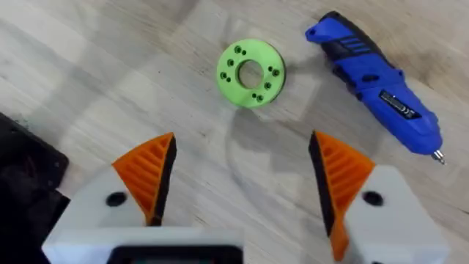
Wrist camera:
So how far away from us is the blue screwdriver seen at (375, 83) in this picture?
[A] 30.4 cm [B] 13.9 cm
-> [A] 30.4 cm
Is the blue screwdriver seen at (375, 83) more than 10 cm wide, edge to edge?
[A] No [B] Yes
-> [A] No
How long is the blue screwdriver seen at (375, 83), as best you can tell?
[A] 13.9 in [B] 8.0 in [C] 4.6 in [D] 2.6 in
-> [B] 8.0 in
